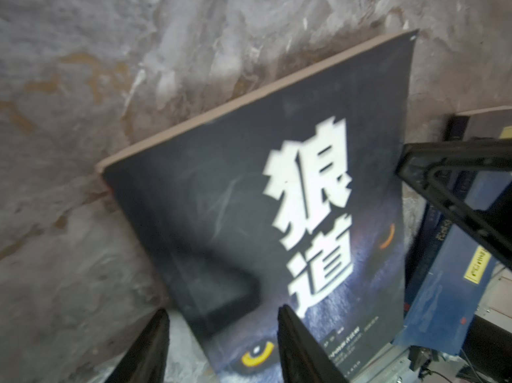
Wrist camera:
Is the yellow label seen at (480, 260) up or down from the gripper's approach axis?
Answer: Down
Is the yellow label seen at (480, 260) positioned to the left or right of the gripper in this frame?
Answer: Right
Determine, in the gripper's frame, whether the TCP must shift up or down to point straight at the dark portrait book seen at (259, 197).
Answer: Up
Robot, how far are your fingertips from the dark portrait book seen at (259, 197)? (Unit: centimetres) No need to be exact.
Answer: 5 cm
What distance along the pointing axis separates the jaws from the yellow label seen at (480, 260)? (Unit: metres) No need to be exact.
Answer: 0.09 m
